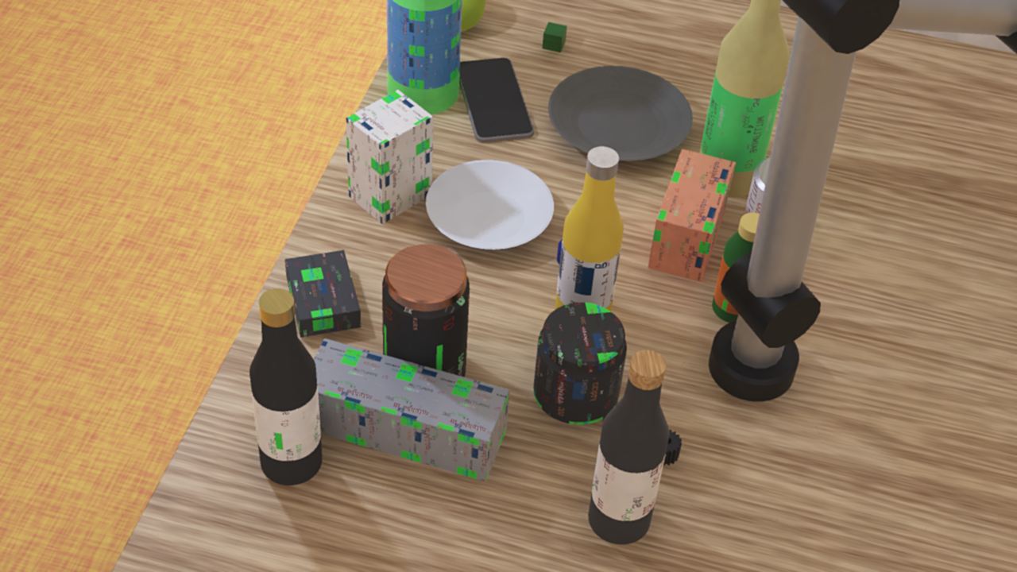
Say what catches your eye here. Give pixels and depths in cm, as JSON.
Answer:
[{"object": "box", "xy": [322, 293], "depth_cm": 155.6}]

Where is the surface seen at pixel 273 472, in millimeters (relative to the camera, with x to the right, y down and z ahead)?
(-224, 178, 1413)

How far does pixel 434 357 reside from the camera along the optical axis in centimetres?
144.6

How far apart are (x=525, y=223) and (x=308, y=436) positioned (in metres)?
0.42

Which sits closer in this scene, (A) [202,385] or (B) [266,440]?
(B) [266,440]

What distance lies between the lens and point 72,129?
2779mm

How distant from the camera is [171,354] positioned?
2422 millimetres

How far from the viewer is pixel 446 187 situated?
1693 millimetres

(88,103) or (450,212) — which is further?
(88,103)

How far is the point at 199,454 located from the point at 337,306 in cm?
21.4

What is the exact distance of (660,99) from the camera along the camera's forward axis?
1.82 meters

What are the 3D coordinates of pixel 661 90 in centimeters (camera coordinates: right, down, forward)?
(18.9, -24.1, 182.8)

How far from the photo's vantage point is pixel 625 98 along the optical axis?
6.019 feet

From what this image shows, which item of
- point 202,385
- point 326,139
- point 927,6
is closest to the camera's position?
point 927,6

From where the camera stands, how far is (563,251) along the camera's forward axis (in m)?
1.50

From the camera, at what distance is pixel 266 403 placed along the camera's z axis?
1335mm

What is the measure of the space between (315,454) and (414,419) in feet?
0.33

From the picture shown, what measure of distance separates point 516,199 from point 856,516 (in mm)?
533
